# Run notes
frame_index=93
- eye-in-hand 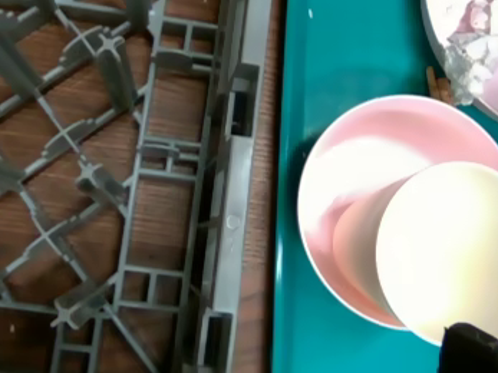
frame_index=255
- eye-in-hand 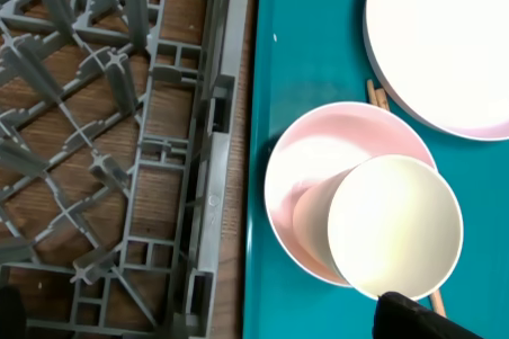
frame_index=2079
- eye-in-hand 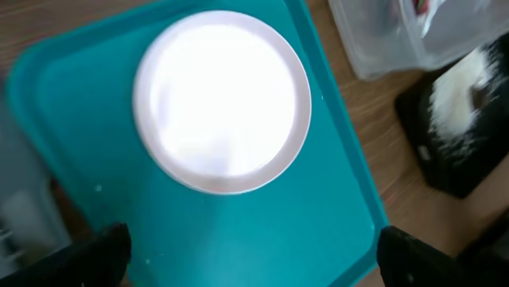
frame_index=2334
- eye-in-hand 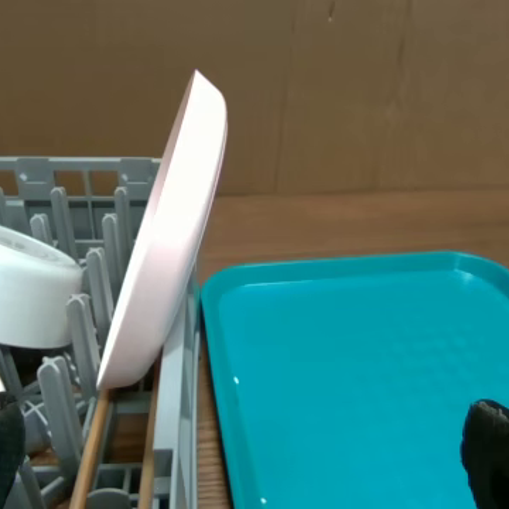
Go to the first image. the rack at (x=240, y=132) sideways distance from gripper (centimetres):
right: 0.9
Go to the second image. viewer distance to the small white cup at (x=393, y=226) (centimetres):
21.7
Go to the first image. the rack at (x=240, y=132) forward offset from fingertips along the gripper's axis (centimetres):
10.5
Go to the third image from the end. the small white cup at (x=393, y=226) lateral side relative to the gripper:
right
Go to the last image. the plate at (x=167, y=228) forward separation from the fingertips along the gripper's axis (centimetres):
10.4
